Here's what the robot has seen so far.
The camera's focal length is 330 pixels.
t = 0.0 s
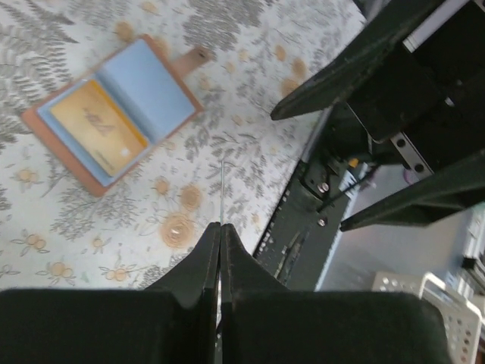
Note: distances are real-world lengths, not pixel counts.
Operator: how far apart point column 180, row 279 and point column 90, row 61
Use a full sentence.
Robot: A string stretched from point column 180, row 279 to point column 90, row 61 would measure 32 centimeters.
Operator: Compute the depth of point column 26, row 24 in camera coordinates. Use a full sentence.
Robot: The image puts point column 26, row 24 at a depth of 30 centimeters.
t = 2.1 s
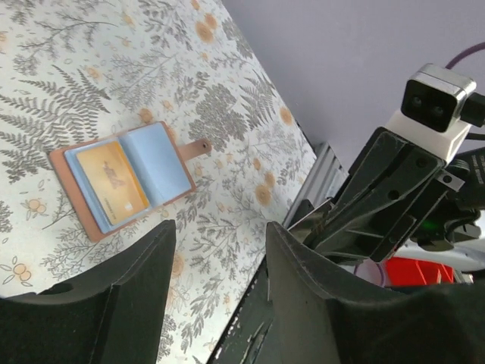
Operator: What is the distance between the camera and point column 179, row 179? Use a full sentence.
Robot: Point column 179, row 179 appears at a camera distance of 42 centimeters.
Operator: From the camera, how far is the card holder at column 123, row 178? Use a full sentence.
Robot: The camera's distance to the card holder at column 123, row 178 comes out to 36 centimeters.
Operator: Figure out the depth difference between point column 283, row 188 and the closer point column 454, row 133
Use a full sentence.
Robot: Point column 283, row 188 is farther from the camera than point column 454, row 133 by 35 centimeters.
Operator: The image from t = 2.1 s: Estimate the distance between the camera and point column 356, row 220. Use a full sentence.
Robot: Point column 356, row 220 has a depth from the camera of 25 centimeters.
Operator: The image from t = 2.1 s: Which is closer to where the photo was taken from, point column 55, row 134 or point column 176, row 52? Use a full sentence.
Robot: In the depth comparison of point column 55, row 134 and point column 176, row 52, the closer one is point column 55, row 134.
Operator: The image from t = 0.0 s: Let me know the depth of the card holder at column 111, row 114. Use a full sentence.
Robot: The card holder at column 111, row 114 lies at roughly 32 centimeters from the camera.
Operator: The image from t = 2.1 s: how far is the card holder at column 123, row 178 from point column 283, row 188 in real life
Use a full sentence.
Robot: In the real scene, point column 283, row 188 and the card holder at column 123, row 178 are separated by 33 centimeters, point to point.
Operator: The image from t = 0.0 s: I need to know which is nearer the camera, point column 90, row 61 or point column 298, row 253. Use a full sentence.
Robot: Between point column 90, row 61 and point column 298, row 253, the one more in the foreground is point column 90, row 61.
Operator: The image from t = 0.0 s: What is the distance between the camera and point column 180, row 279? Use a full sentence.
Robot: Relative to the camera, point column 180, row 279 sits at a depth of 8 centimeters.
